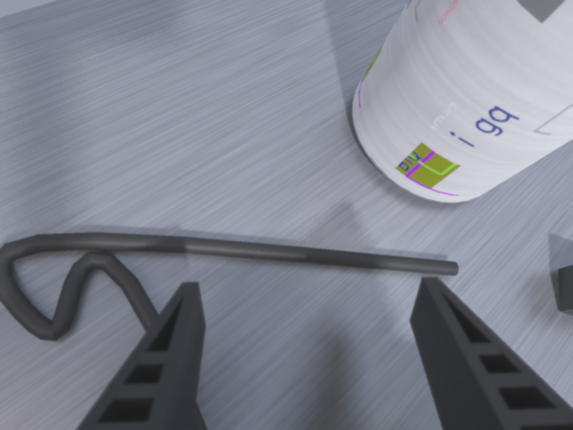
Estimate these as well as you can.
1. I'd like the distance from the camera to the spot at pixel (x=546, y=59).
The spot at pixel (x=546, y=59) sits 9.6 cm from the camera.
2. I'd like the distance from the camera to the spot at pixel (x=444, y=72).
The spot at pixel (x=444, y=72) sits 11.6 cm from the camera.
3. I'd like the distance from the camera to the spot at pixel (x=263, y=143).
The spot at pixel (x=263, y=143) sits 15.7 cm from the camera.
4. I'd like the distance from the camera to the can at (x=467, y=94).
The can at (x=467, y=94) sits 11.5 cm from the camera.
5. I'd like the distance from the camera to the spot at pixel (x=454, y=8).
The spot at pixel (x=454, y=8) sits 10.7 cm from the camera.
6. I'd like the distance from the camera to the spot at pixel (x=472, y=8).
The spot at pixel (x=472, y=8) sits 10.2 cm from the camera.
